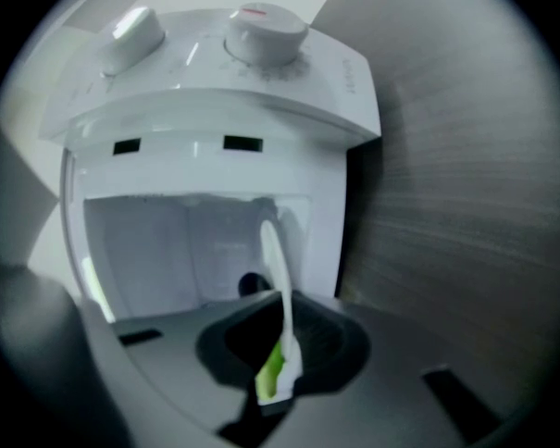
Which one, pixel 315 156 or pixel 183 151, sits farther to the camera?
pixel 315 156

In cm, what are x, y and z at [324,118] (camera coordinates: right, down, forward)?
(2.3, -5.7, 6.2)

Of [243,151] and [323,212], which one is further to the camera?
[323,212]

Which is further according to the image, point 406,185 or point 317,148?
point 317,148

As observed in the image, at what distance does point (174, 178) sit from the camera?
69 millimetres

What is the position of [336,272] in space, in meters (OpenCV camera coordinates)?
(0.048, 0.041, 0.109)

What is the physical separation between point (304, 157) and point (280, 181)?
24mm

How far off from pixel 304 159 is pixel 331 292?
11.2 centimetres

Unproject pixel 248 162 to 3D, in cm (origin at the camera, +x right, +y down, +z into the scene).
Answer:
(-1.9, -3.7, 7.9)

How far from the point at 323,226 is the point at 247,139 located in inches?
3.08

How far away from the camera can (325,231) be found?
0.329 feet

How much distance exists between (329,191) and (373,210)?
0.037m

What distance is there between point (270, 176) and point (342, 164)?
57mm

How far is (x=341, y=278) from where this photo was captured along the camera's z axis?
129 millimetres

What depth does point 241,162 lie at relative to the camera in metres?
0.078

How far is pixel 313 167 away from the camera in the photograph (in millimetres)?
90

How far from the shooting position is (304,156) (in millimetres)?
87

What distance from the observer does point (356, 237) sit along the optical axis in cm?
11.1

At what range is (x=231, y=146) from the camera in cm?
7.5

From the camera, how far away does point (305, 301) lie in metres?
0.083

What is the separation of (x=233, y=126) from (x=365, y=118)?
76mm
